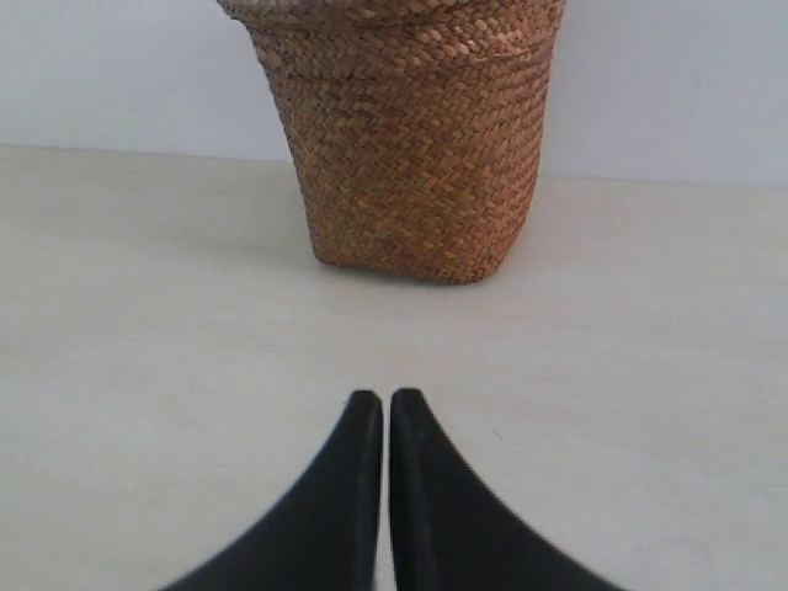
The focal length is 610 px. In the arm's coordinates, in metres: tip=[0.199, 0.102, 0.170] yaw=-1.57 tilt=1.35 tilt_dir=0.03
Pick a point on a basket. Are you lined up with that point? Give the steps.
Basket: pixel (414, 148)
Going straight down, the gripper lands: below the image
Error right in the image: about 0.009 m
Error up in the image: about 0.300 m
Image right, in the arm's axes = (cos(yaw), sin(yaw)) = (cos(-1.57), sin(-1.57)) = (0.001, -1.000)
Image up, in the arm's axes = (-sin(yaw), cos(yaw)) = (1.000, 0.001)
Move = error right * image right + error up * image up = 0.009 * (0.001, -1.000) + 0.300 * (1.000, 0.001) = (0.300, -0.009) m
Goal = tip + move = (0.199, 0.102) + (0.300, -0.009) = (0.499, 0.093) m
Length of the move = sqrt(0.300^2 + (-0.009)^2) = 0.300 m
Lined up (within 0.02 m)? 0.300 >= 0.02, so no
